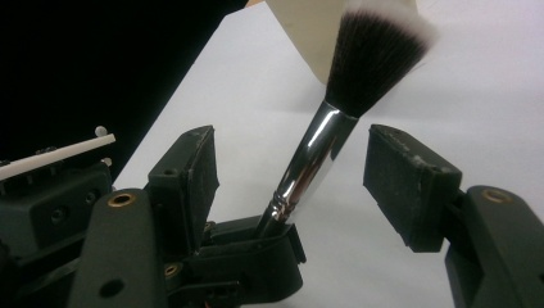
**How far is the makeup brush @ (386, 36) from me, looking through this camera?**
7.9 cm

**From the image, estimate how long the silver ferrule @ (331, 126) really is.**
4.9 cm

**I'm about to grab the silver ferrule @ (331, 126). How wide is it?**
1.2 cm

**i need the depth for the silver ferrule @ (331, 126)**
9.7 cm

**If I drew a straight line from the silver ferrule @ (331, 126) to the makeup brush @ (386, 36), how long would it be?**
3.2 cm

